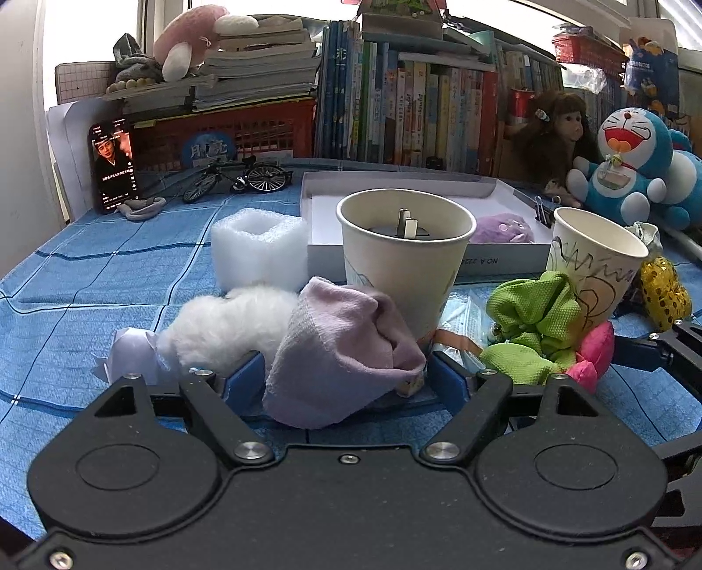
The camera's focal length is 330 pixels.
Given the lilac sock near (x=342, y=351) and the point at (x=189, y=222), return the one farther from the camera. the point at (x=189, y=222)
Given the white box near (x=329, y=260) and the point at (x=181, y=218), return the one farther from the camera. the point at (x=181, y=218)
Given the point at (x=297, y=126) and the point at (x=207, y=454), return the one farther from the camera. the point at (x=297, y=126)
